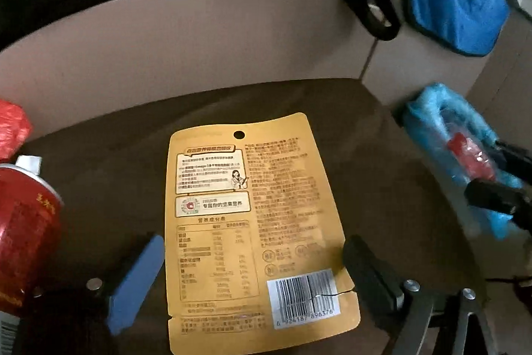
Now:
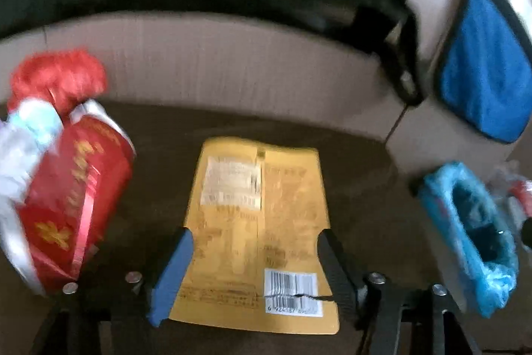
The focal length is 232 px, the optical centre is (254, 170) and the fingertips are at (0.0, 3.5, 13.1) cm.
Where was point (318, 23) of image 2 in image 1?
out of view
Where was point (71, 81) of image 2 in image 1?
out of view
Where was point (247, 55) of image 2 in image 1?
[182, 26]
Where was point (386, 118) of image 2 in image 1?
[358, 54]
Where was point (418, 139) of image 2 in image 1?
[394, 68]
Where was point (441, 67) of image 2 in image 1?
out of view
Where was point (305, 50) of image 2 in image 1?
[250, 2]
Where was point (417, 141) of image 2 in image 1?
[393, 71]
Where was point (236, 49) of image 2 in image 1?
[167, 22]
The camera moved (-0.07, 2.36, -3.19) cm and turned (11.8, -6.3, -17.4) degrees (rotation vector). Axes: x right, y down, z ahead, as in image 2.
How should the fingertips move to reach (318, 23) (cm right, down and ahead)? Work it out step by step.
Match in image 1: out of view, so can't triangulate
Depth ≈ 17.5 cm
Right of the camera ≈ 5.9 cm
Down from the camera ≈ -13.4 cm
From the fingertips = (right, down, depth) - fingertips = (5.9, -13.4, 17.5) - (0.0, 3.5, 13.1) = (5.9, -16.9, 4.4) cm
Between the fingers? no
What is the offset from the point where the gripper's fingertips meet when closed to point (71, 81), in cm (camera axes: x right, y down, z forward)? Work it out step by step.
Match in image 1: out of view, so can't triangulate
Depth ≈ 14.6 cm
Right of the camera ≈ -16.3 cm
Down from the camera ≈ -7.9 cm
From the fingertips = (right, down, depth) - fingertips = (-16.3, -7.9, 14.6) - (0.0, 3.5, 13.1) = (-16.3, -11.4, 1.5) cm
Between the fingers? no
